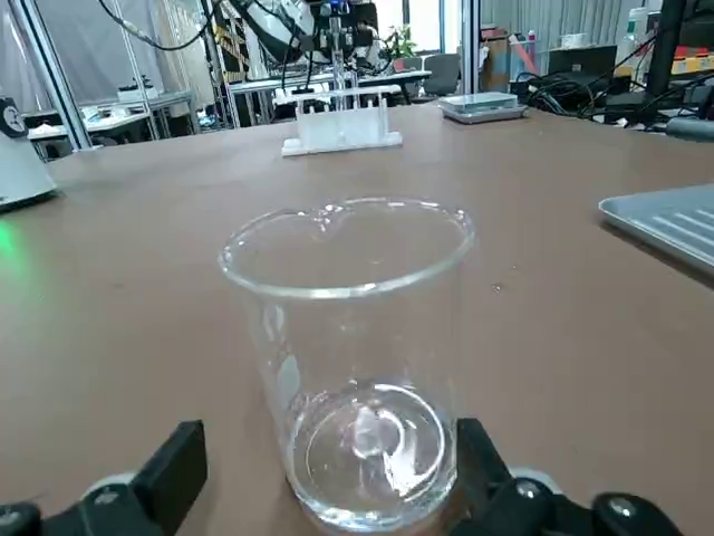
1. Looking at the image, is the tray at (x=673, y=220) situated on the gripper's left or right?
right
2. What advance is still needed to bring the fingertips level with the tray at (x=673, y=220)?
19.8 cm
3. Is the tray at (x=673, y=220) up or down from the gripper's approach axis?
up
